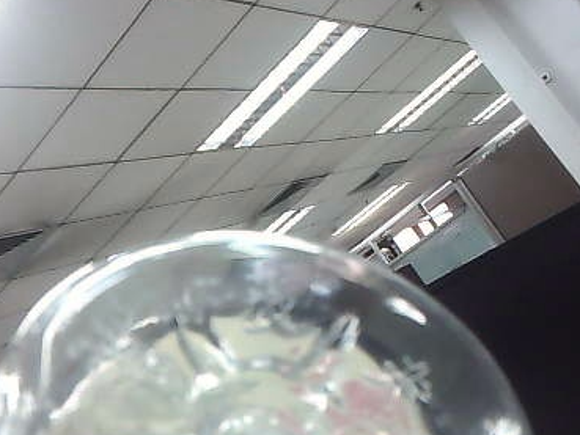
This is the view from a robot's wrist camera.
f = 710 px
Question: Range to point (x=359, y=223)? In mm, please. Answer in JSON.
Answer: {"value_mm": 6184}

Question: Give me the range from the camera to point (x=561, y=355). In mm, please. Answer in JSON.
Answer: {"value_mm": 1251}

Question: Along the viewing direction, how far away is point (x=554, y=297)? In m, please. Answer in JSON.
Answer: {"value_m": 1.306}

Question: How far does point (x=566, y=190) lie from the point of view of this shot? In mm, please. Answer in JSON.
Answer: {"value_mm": 3640}

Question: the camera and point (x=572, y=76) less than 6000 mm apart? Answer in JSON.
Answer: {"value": true}

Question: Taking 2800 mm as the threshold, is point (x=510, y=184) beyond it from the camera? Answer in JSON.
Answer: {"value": true}

